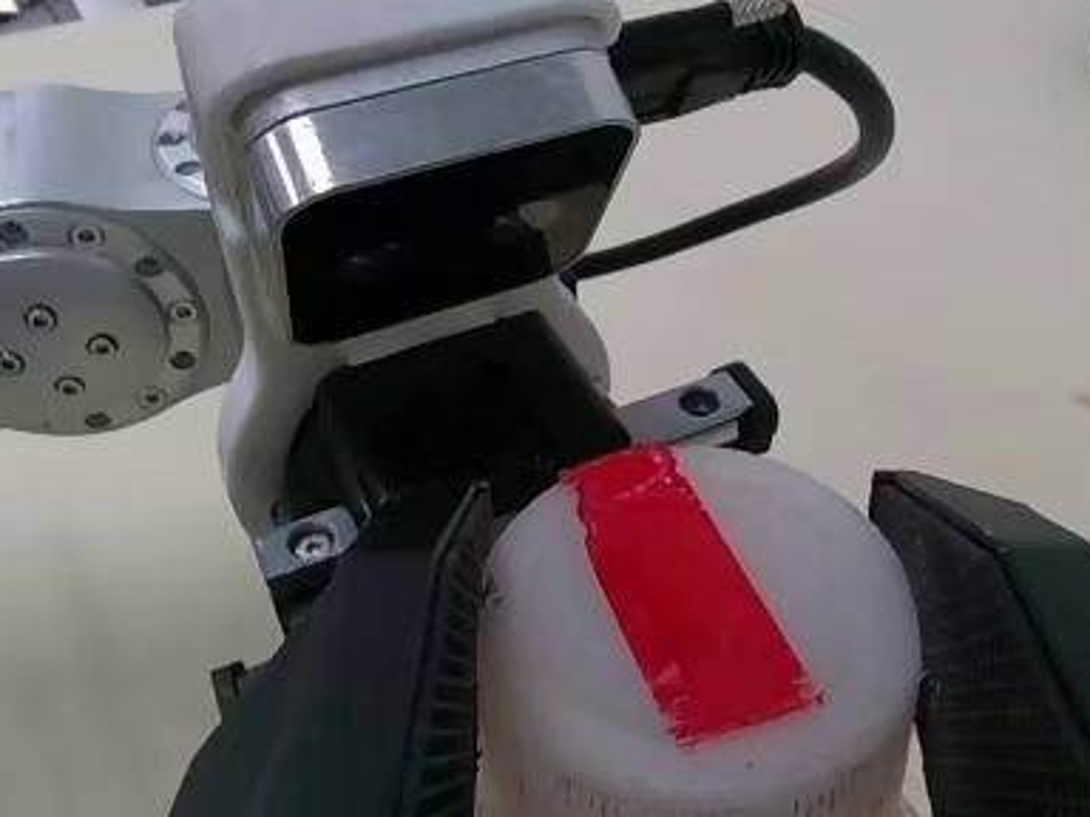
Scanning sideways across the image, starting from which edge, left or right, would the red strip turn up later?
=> left
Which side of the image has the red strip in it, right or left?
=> right
